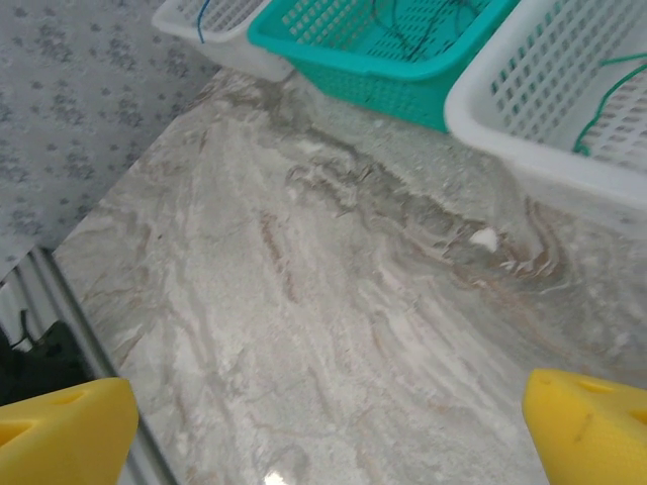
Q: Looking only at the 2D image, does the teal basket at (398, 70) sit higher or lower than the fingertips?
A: Higher
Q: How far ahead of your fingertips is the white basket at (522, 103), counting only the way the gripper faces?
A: 210 millimetres
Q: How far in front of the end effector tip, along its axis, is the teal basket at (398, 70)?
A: 228 millimetres
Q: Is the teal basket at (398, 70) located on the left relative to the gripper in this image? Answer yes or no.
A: No
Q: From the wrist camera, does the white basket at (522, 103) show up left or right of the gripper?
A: Right
